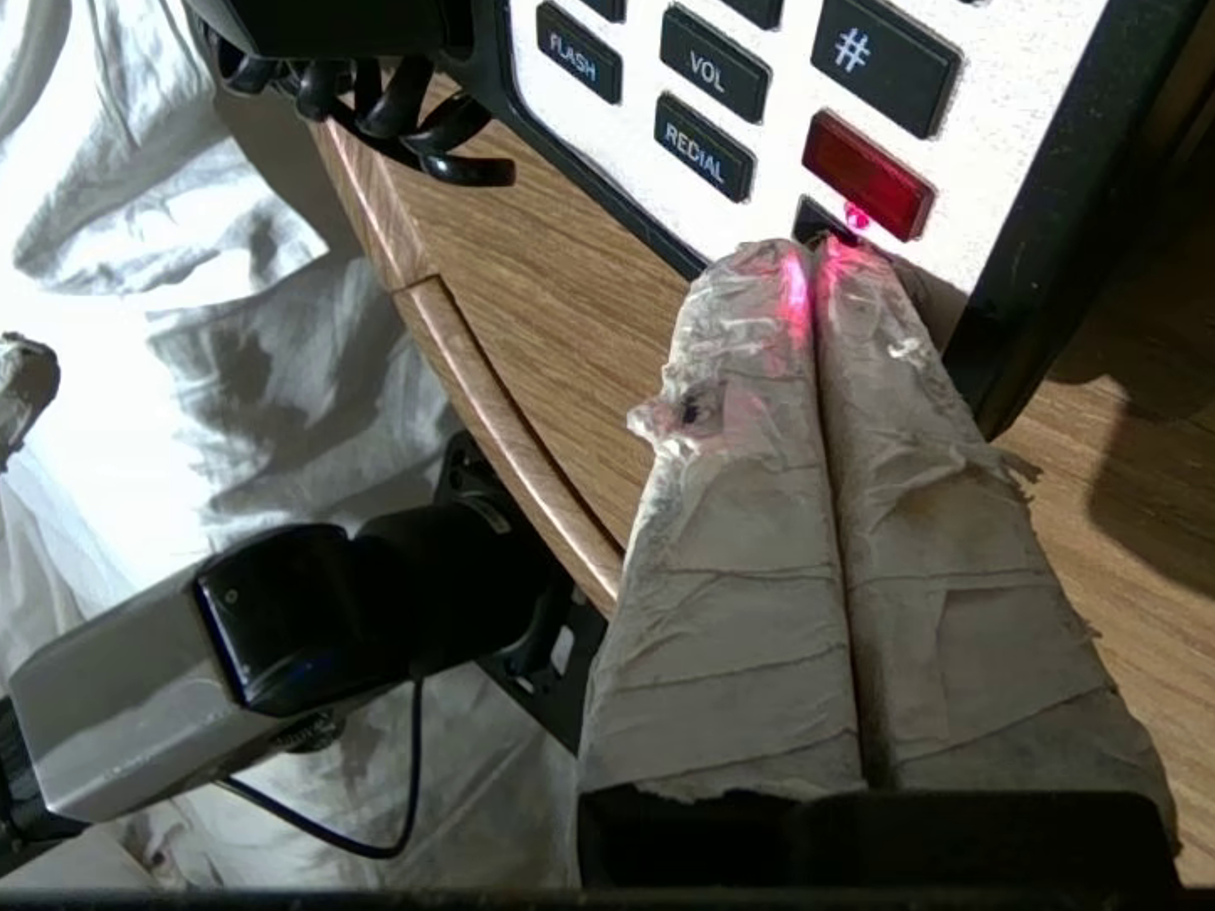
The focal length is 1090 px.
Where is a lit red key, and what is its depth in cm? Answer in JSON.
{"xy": [867, 175], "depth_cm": 10.4}
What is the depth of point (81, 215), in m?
0.525
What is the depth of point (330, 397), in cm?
68.9
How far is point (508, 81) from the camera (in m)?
0.146
